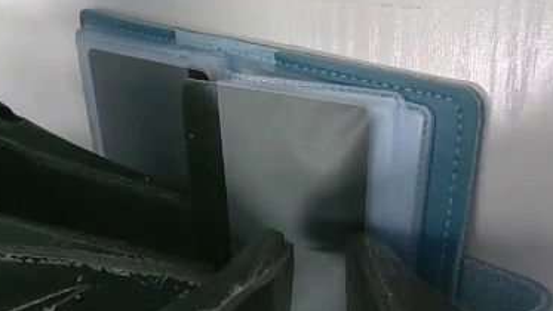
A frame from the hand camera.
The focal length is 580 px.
Q1. If the hand keeps moving straight where it points, how far until the fingertips are level with the grey card at (295, 151) (cm)?
A1. 1.8 centimeters

Q2. Left/right offset of the grey card at (295, 151) with respect to the end effector (cm)?
A2. Left by 0.6 centimeters

